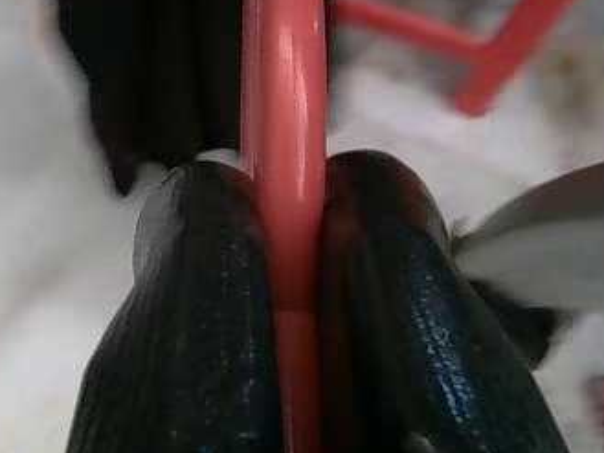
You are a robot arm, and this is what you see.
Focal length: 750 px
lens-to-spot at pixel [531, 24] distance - 85.2 cm
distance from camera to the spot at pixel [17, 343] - 74.6 cm
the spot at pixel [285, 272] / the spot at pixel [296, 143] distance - 1.6 cm
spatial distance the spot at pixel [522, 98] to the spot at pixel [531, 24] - 16.5 cm
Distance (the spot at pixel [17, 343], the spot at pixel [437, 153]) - 53.6 cm
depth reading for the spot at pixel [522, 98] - 100.3 cm
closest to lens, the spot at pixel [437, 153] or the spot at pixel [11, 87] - the spot at pixel [11, 87]
